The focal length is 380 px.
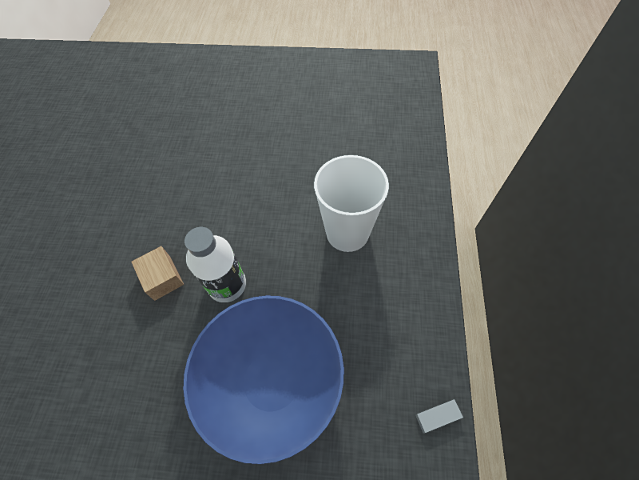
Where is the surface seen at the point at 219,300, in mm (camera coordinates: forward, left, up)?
(495, 129, -78)

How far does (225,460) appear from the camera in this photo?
0.414 m

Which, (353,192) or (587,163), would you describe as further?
(587,163)

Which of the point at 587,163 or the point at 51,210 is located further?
the point at 587,163

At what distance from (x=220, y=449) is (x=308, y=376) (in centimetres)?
12.4

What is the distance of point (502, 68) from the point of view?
1.678m

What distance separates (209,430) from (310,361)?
0.422 feet

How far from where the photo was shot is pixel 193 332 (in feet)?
1.584

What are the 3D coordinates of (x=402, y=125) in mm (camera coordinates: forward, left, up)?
(644, -139, 192)

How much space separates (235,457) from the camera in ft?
1.176

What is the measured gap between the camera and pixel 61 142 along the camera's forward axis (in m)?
0.647

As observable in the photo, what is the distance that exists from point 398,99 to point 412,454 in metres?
0.544

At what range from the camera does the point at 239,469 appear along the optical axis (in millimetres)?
410

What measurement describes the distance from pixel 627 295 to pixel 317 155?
52.2 cm

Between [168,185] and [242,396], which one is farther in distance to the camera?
[168,185]

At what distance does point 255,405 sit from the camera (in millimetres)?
436

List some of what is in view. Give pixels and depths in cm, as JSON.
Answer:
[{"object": "block", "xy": [438, 416], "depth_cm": 41.9}, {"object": "cup", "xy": [350, 194], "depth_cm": 52.0}, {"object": "bottle", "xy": [214, 265], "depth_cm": 42.1}, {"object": "bowl", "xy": [263, 379], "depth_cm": 44.9}]

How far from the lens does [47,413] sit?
0.442 m
